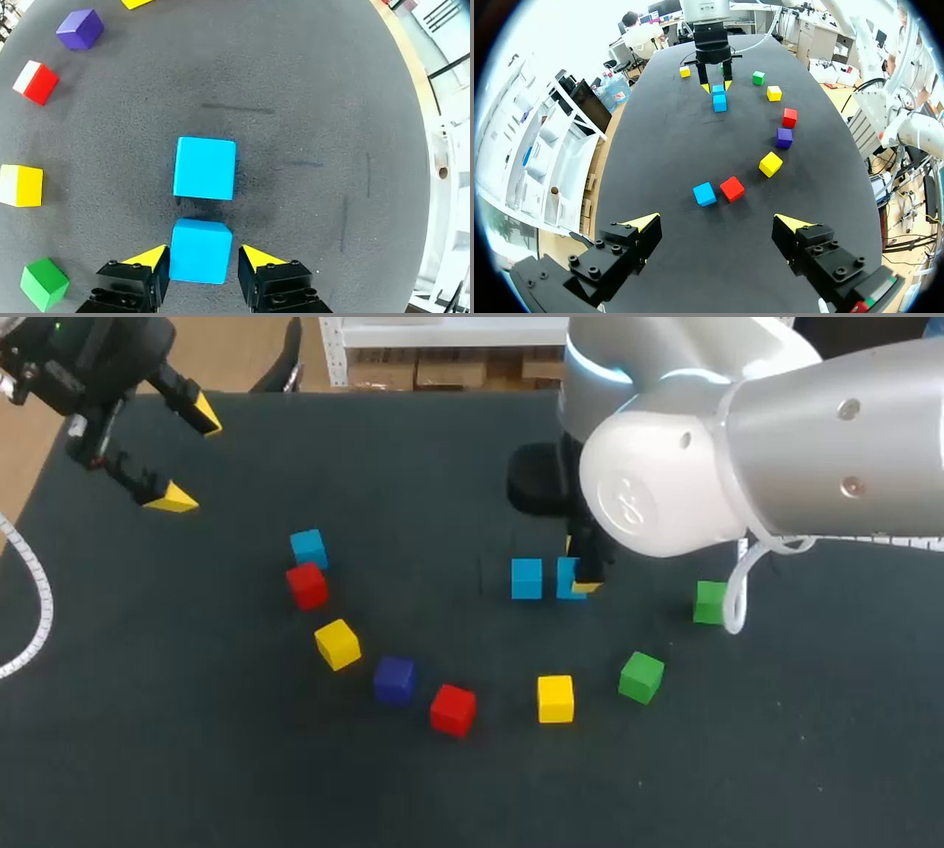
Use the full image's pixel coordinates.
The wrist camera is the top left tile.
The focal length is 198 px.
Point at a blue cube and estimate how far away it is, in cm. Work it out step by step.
Position in the image: (201, 249)
Edges: (169, 248), (231, 255)
Size in the image = sqrt((231 - 169)^2 + (255 - 248)^2) = 62 px
Real size: about 3.1 cm
Depth = focal length * real size / size in the image = 198 * 3.1 / 62 = 9.9 cm
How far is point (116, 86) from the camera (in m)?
0.13
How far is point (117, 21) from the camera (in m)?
0.13
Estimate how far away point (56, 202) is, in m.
0.12
